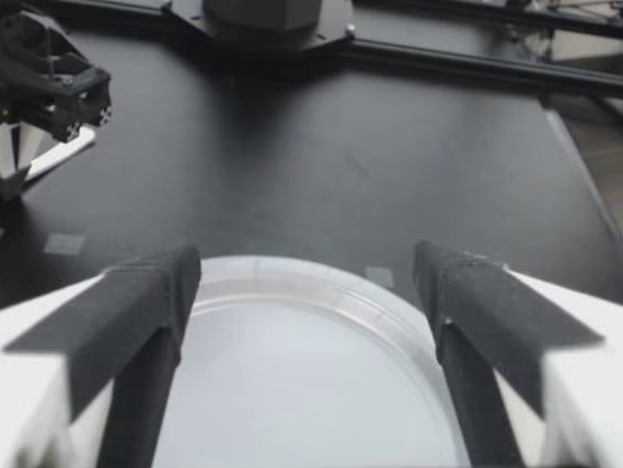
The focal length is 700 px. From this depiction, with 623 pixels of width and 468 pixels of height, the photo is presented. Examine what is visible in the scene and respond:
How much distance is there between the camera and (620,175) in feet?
6.443

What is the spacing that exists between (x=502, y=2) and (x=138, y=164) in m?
0.541

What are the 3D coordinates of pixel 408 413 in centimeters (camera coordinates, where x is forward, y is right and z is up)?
(39.3, 5.5, -10.1)

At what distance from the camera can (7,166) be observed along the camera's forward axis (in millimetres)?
438

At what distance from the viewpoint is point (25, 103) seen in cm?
40.1

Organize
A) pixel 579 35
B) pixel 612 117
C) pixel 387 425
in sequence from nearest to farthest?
pixel 387 425
pixel 579 35
pixel 612 117

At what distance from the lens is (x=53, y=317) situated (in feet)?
0.267

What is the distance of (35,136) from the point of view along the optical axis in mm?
440

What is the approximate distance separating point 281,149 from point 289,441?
267 mm

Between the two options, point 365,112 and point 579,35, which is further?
point 579,35

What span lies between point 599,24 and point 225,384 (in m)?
0.693

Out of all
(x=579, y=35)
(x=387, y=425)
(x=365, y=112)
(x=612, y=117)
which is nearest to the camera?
(x=387, y=425)

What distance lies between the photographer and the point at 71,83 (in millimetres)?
384

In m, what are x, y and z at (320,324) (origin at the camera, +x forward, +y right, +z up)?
(0.435, 0.005, -0.057)

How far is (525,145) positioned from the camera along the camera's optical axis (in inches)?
25.07

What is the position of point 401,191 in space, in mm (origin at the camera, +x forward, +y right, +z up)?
(555, 71, 34)

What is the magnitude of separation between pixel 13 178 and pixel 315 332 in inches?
8.63

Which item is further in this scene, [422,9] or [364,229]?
[422,9]

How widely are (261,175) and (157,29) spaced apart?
0.241 meters

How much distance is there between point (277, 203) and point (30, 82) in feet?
0.656

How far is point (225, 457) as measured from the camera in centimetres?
36.2

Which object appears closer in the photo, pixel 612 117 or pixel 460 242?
pixel 460 242

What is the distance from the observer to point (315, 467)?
1.196 ft
